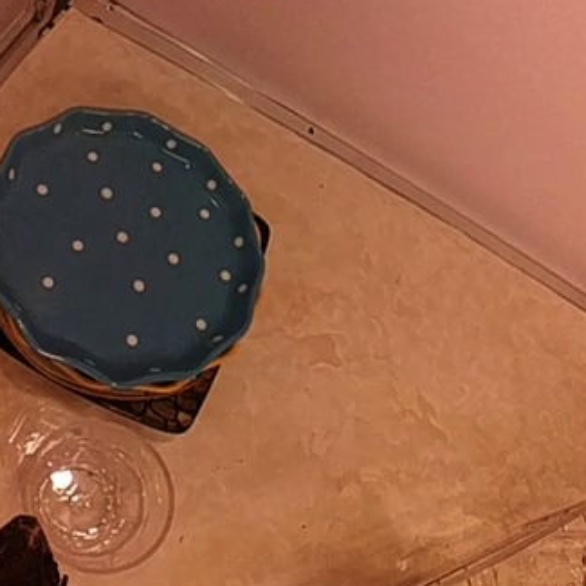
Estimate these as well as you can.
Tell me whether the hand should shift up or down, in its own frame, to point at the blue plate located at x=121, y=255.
down

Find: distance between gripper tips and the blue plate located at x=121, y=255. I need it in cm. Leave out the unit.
33.9

